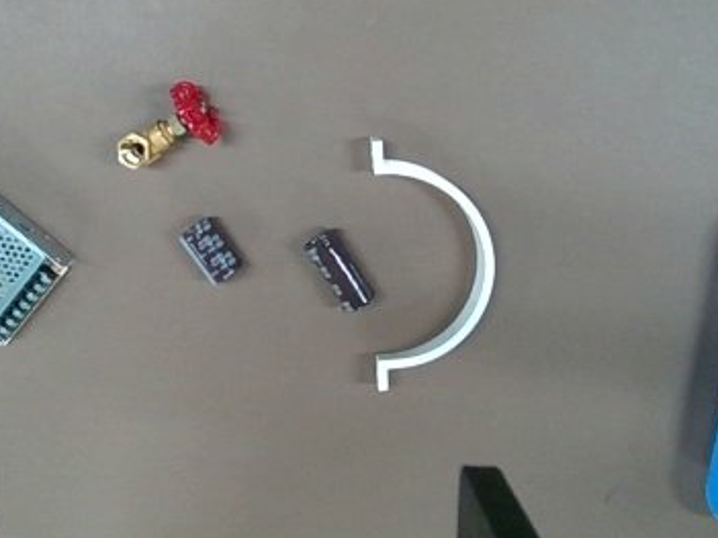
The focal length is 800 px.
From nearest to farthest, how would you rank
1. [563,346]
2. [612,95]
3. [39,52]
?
[39,52] < [612,95] < [563,346]

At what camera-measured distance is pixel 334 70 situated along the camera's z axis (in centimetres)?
59.9

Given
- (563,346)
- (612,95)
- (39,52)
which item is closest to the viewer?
(39,52)

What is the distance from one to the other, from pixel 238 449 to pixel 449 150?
0.984ft

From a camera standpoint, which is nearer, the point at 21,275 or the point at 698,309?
the point at 21,275

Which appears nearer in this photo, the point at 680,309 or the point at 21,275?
the point at 21,275

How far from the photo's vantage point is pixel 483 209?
0.635 metres

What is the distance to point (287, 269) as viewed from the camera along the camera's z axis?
0.634 metres

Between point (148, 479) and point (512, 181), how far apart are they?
0.388 metres

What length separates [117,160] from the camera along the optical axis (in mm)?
602

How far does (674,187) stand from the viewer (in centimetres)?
64.3

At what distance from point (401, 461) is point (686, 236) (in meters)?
0.291

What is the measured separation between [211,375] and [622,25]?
42.2 cm

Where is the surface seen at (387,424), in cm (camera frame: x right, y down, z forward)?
(2.2, 12.7, 67.2)

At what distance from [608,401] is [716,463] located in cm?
9.0

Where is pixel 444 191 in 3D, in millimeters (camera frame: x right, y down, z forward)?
(64, -60, 610)

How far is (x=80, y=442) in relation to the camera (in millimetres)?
656

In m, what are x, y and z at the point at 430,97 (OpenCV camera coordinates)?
(0.054, -0.132, 0.610)

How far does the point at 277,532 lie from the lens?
0.689 meters

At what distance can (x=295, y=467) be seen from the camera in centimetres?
67.6

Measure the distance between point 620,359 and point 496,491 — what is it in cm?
56.3

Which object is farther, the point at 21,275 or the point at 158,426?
the point at 158,426

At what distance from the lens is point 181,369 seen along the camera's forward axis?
647mm
